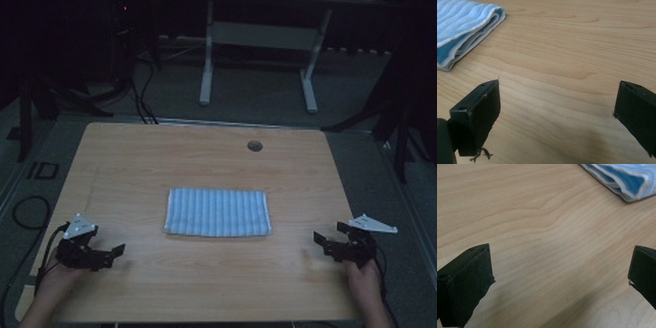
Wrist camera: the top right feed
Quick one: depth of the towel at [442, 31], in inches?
8in
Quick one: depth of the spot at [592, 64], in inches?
6in
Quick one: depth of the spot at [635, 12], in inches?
8in
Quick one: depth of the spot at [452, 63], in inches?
7in
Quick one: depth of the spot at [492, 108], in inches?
3in
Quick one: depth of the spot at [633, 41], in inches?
7in
